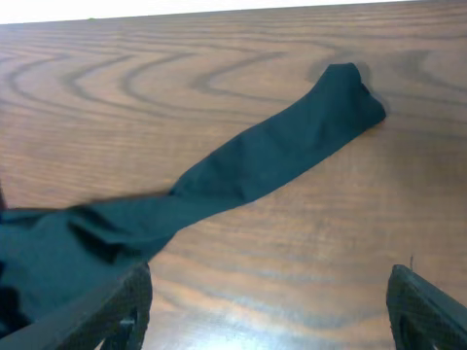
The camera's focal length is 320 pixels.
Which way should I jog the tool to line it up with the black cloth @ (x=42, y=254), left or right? It's left for the black cloth @ (x=42, y=254).
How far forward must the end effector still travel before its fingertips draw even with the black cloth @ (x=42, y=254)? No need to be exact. Around 20 cm forward.
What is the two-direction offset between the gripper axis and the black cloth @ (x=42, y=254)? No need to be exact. Shift 25 cm left and 15 cm down.
